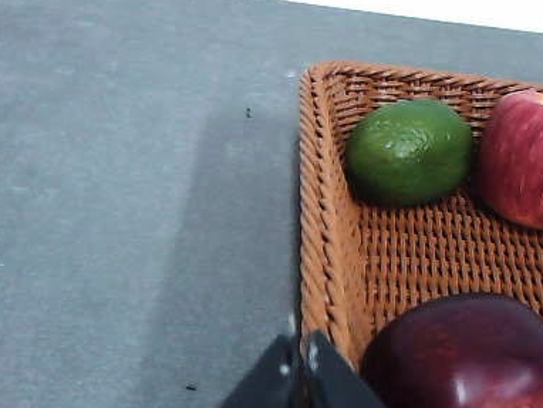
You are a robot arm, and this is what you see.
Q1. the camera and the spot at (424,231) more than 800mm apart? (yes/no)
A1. no

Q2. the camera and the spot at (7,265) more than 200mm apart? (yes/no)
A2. yes

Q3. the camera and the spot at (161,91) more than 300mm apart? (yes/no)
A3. yes

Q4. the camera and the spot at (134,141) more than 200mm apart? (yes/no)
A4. yes

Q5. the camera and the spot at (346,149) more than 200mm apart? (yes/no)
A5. yes

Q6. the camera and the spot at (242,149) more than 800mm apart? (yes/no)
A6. no

